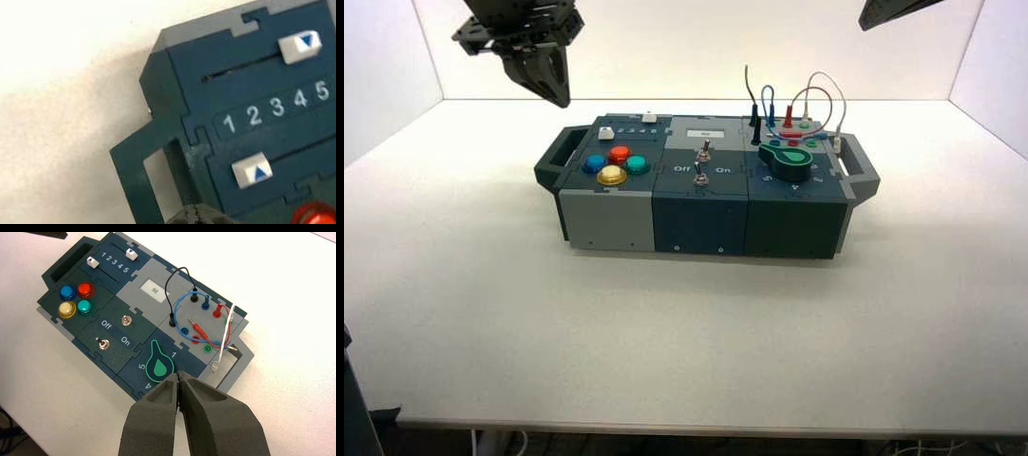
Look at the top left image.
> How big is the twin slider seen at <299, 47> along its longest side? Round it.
close to 2 cm
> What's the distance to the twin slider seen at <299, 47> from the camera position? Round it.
Close to 18 cm.
